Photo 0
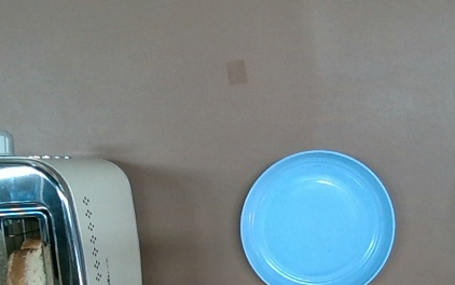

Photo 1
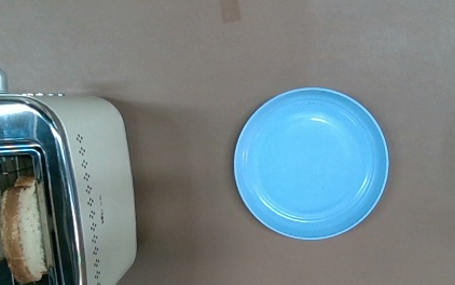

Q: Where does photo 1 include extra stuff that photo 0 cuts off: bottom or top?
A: bottom
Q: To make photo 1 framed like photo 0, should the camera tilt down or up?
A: up
